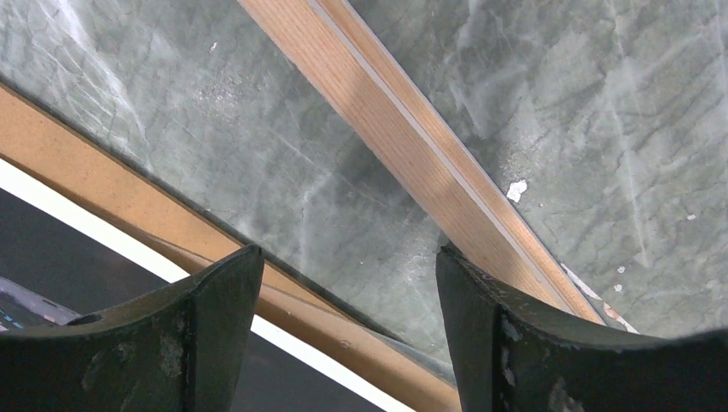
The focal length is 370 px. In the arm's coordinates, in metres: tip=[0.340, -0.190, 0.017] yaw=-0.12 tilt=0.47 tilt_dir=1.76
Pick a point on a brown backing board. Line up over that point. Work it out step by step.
Brown backing board: at (317, 29)
Going straight down, the gripper lands at: (351, 242)
Error right in the image ≈ -0.010 m
Error up in the image ≈ 0.081 m
Image right, in the arm's axes = (cos(yaw), sin(yaw)) = (cos(-0.12), sin(-0.12)) = (0.993, -0.120)
Image up, in the arm's axes = (-sin(yaw), cos(yaw)) = (0.120, 0.993)
Move = error right * image right + error up * image up = -0.010 * (0.993, -0.120) + 0.081 * (0.120, 0.993) = (0.000, 0.082) m
Goal = tip + move = (0.340, -0.190) + (0.000, 0.082) = (0.340, -0.108) m
Distance to move = sqrt(0.000^2 + 0.082^2) = 0.082 m
Lined up before the move (within 0.02 m)? 0.082 >= 0.02, so no
